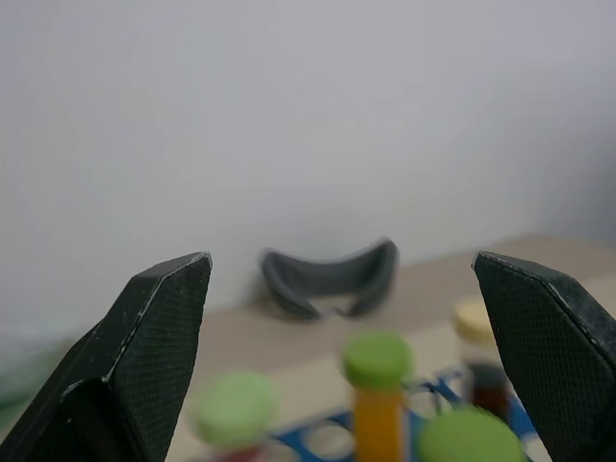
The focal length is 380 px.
(1) From point (574,364), how far is point (381,448) (centimeters)? Reply in plain English.
Solution: As the crow flies, point (574,364) to point (381,448) is 15.3 centimeters.
(2) Depth reading at point (574,364) (centimeters)? Reply in plain English.
Solution: Along the camera's viewing axis, point (574,364) is 6.4 centimeters out.
(3) Say whether point (381,448) sits closer to the lens than point (52,355) does.
Solution: Yes.
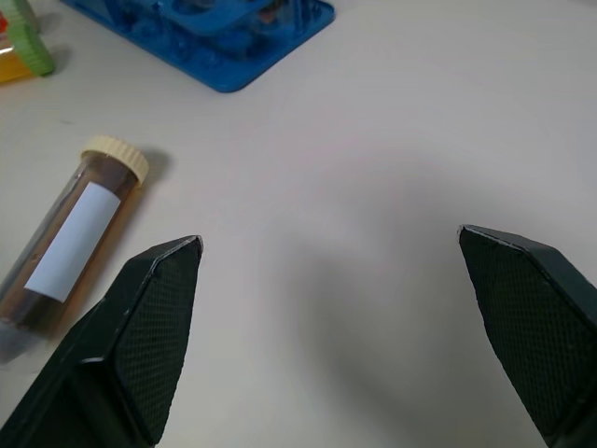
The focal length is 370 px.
(4) From point (87,318), how far is point (120,229) (centimeters)? Reply in plain English.
Solution: As the crow flies, point (87,318) to point (120,229) is 14.3 centimeters.
(5) Depth reading at point (231,104) (centimeters)? Reply in plain English.
Solution: Along the camera's viewing axis, point (231,104) is 24.4 centimeters out.
(6) Say whether point (162,363) sits closer to the lens than point (169,35) does.
Solution: Yes.
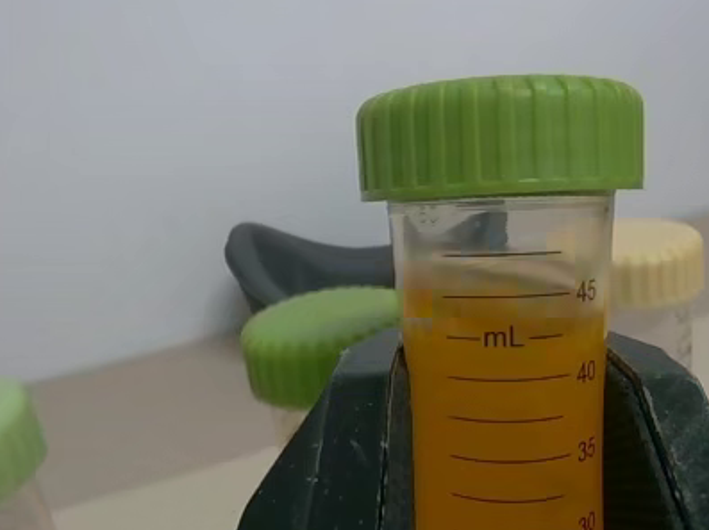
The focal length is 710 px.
(7) From point (420,273), how far is point (283,423) (centimeters)? Reply in plain English.
Solution: As the crow flies, point (420,273) to point (283,423) is 8.5 centimeters.
(8) Depth reading at point (677,297) (centimeters)? Reply in plain English.
Solution: Along the camera's viewing axis, point (677,297) is 14.7 centimeters out.
(9) Say whether point (283,423) sits closer to the lens than point (420,273) does.
Solution: No.
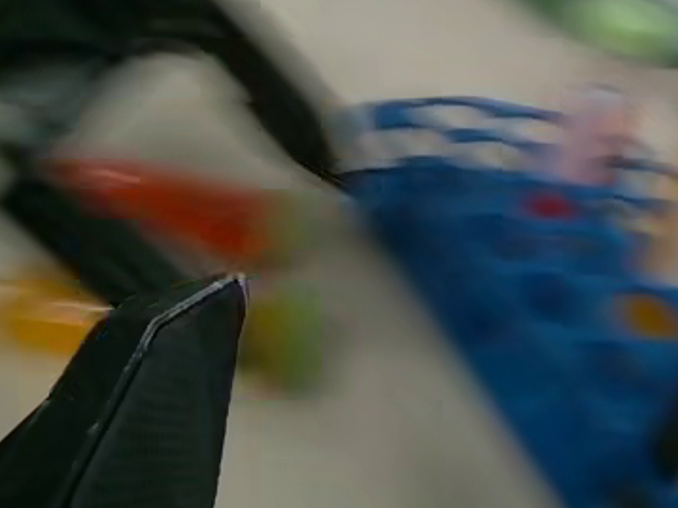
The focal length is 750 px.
(10) From point (573,397), how far is point (206,461) (centimeters)? Reply in plain English.
Solution: As the crow flies, point (573,397) to point (206,461) is 17.8 centimeters.
(11) Depth reading at point (206,461) (centimeters)? Reply in plain English.
Solution: Along the camera's viewing axis, point (206,461) is 8.8 centimeters out.
(12) Say whether point (70,431) sits closer to the lens than point (573,397) does.
Solution: Yes.
